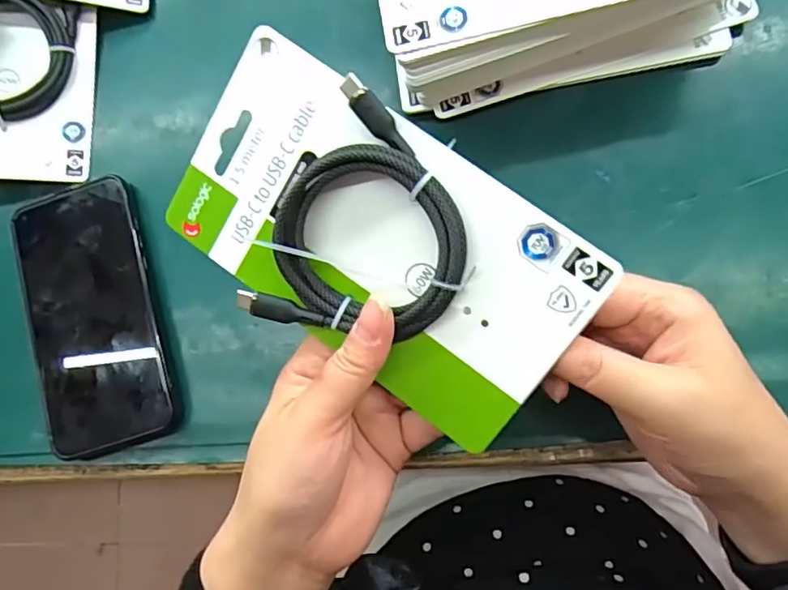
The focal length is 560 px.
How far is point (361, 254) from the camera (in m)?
0.226
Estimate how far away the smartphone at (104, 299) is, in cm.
33.0
